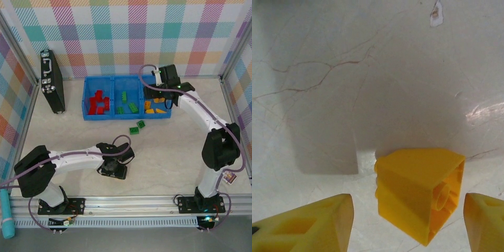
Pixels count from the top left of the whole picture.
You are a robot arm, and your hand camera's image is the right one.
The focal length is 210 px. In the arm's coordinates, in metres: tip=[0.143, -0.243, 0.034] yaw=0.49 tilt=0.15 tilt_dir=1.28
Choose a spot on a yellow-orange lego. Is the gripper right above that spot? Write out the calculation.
Yellow-orange lego: at (419, 191)
Spot straight below the gripper: (408, 204)
Offset right in the picture ≈ 0.003 m
Offset up in the picture ≈ 0.014 m
Picture right, in the arm's axes = (cos(yaw), sin(yaw)) = (cos(0.49), sin(0.49)) = (0.882, 0.471)
Picture up, in the arm's axes = (-sin(yaw), cos(yaw)) = (-0.471, 0.882)
Move = offset right · picture right + offset up · picture up = 0.003 · (0.882, 0.471) + 0.014 · (-0.471, 0.882) = (-0.004, 0.014) m
New position = tip + move = (0.143, -0.243) + (-0.004, 0.014) = (0.139, -0.229) m
Length of the move = √((-0.004)² + 0.014²) = 0.015 m
Lined up (within 0.02 m)? 0.015 < 0.02, so yes
